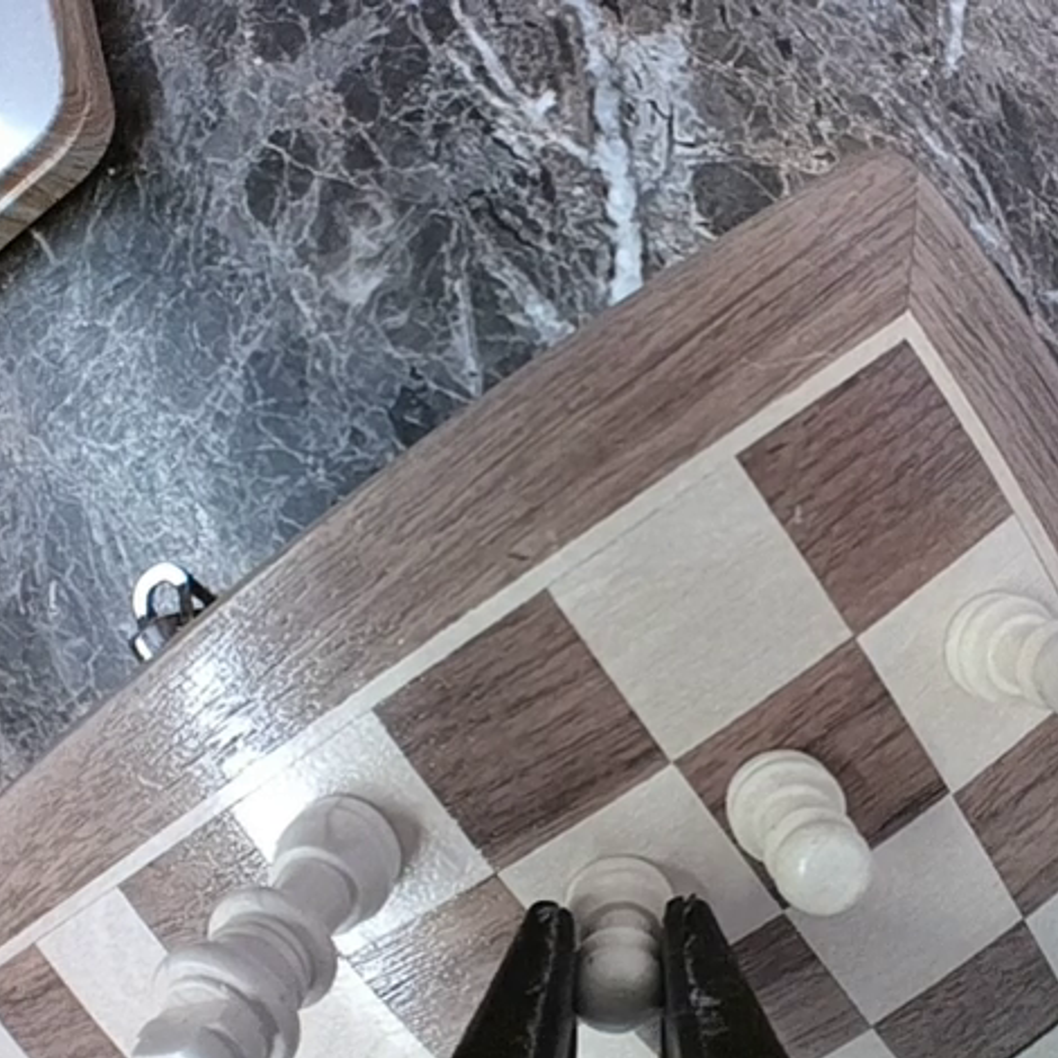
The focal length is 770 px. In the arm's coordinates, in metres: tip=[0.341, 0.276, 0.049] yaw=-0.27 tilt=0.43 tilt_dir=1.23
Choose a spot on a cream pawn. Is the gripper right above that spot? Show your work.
Cream pawn: at (622, 935)
Spot straight below the gripper: (615, 899)
Gap right in the image ≈ 0.000 m
Gap up in the image ≈ 0.004 m
Image right, in the arm's axes = (cos(yaw), sin(yaw)) = (cos(-0.27), sin(-0.27)) = (0.964, -0.267)
Image up, in the arm's axes = (-sin(yaw), cos(yaw)) = (0.267, 0.964)
Move = gap right · image right + gap up · image up = 0.000 · (0.964, -0.267) + 0.004 · (0.267, 0.964) = (0.001, 0.004) m
Target = tip + move = (0.341, 0.276) + (0.001, 0.004) = (0.342, 0.280) m
Distance to move = √(0.001² + 0.004²) = 0.004 m
Lined up (within 0.02 m)? 0.004 < 0.02, so yes
